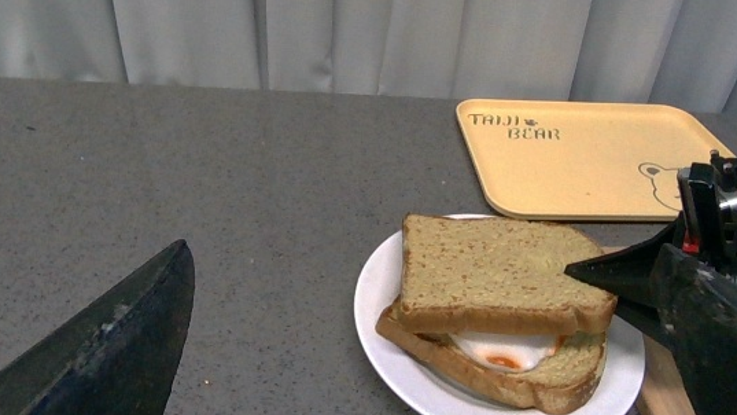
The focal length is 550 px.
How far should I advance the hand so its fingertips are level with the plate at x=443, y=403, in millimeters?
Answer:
136
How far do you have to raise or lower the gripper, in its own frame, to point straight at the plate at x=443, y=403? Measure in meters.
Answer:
down 0.228
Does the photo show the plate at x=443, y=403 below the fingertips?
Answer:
yes
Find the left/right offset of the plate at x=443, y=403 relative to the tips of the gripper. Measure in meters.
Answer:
right 0.036
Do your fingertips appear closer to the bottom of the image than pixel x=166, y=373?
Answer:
no
